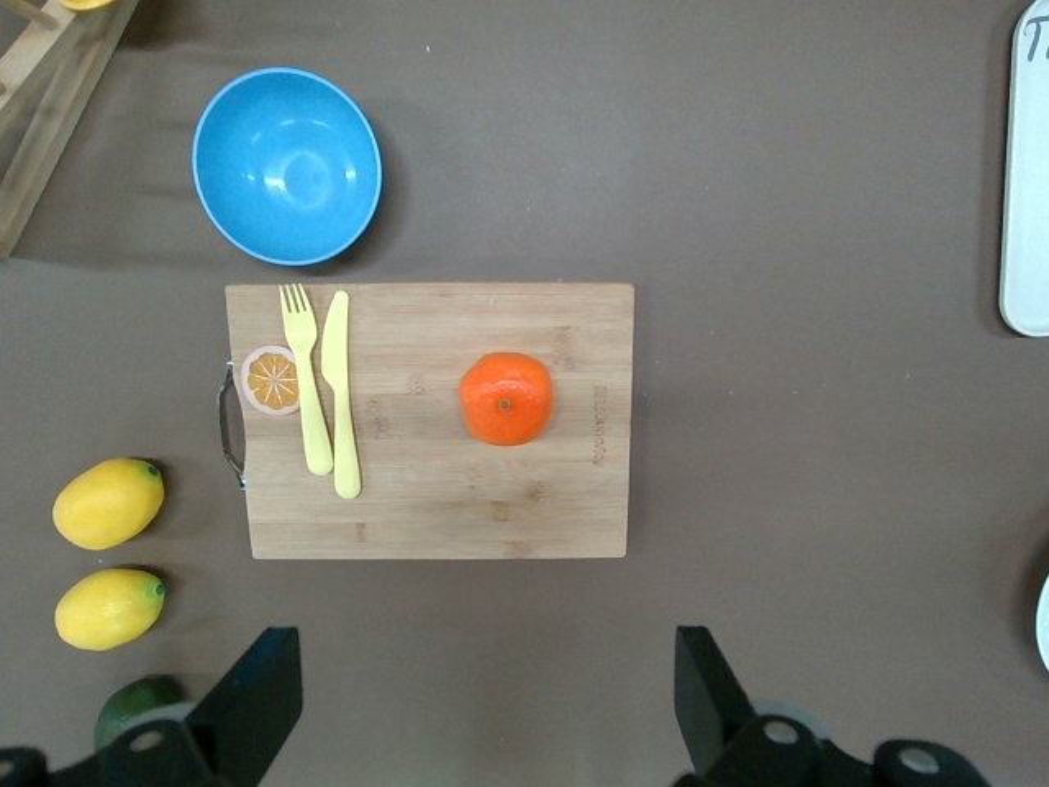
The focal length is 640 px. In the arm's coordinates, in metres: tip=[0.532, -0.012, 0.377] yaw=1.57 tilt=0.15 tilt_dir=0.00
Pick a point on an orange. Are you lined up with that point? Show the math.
Orange: pixel (508, 389)
Spot straight below the gripper: (515, 385)
Error right in the picture: about -0.005 m
Error up in the picture: about -0.002 m
Picture right, in the arm's axes = (cos(yaw), sin(yaw)) = (cos(1.57), sin(1.57)) = (0.001, 1.000)
Picture up, in the arm's axes = (-sin(yaw), cos(yaw)) = (-1.000, 0.001)
Move = error right * picture right + error up * picture up = -0.005 * (0.001, 1.000) + (-0.002) * (-1.000, 0.001) = (0.002, -0.005) m
Target = tip + move = (0.532, -0.012) + (0.002, -0.005) = (0.534, -0.017) m
Length of the move = sqrt(0.002^2 + (-0.005)^2) = 0.005 m
Lined up (within 0.02 m)? 0.005 < 0.02, so yes
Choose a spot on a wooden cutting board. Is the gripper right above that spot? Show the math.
Wooden cutting board: pixel (446, 495)
Spot straight below the gripper: (515, 385)
Error right in the picture: about -0.062 m
Error up in the picture: about -0.106 m
Picture right, in the arm's axes = (cos(yaw), sin(yaw)) = (cos(1.57), sin(1.57)) = (0.001, 1.000)
Picture up, in the arm's axes = (-sin(yaw), cos(yaw)) = (-1.000, 0.001)
Move = error right * picture right + error up * picture up = -0.062 * (0.001, 1.000) + (-0.106) * (-1.000, 0.001) = (0.106, -0.062) m
Target = tip + move = (0.532, -0.012) + (0.106, -0.062) = (0.638, -0.074) m
Length of the move = sqrt(0.106^2 + (-0.062)^2) = 0.123 m
Lined up (within 0.02 m)? 0.123 >= 0.02, so no
